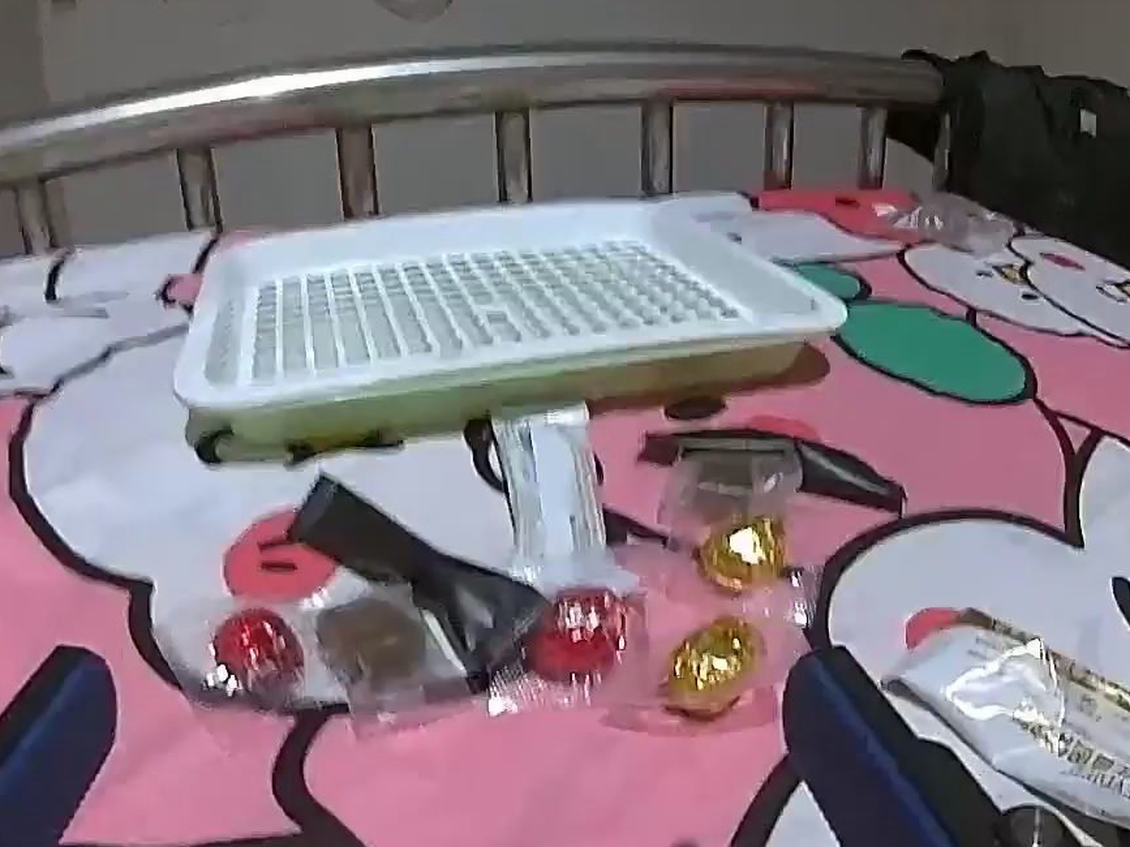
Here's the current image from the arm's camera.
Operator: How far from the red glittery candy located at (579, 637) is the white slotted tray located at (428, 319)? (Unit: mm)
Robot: 256 millimeters
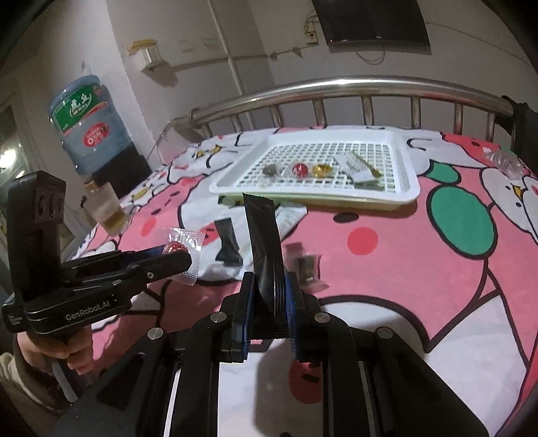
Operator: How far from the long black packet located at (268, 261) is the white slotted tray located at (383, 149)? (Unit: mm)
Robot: 350 millimeters
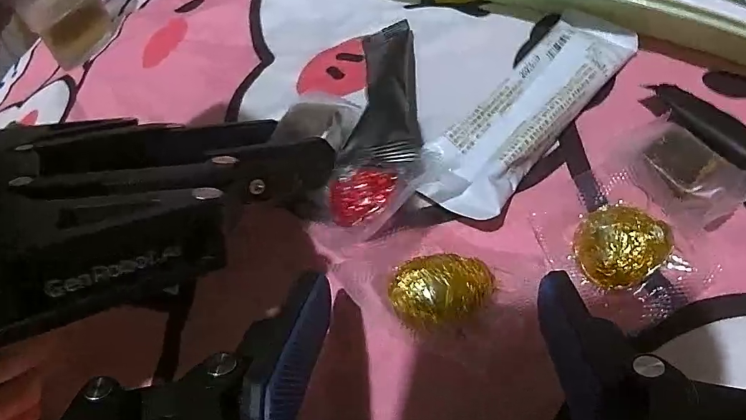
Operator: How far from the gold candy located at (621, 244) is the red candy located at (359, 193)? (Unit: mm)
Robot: 81 millimeters
